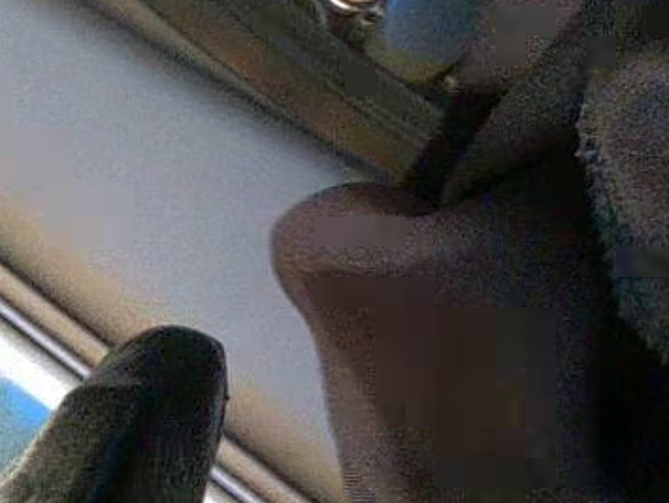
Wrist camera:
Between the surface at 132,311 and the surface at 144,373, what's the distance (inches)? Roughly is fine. Approx. 3 inches
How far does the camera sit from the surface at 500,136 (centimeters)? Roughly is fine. Approx. 9 centimeters
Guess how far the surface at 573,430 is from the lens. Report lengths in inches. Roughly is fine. Approx. 3 inches
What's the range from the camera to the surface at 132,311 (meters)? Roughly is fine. Approx. 0.17 meters
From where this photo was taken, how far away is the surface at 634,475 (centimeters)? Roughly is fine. Approx. 9 centimeters
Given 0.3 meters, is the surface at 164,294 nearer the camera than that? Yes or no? Yes
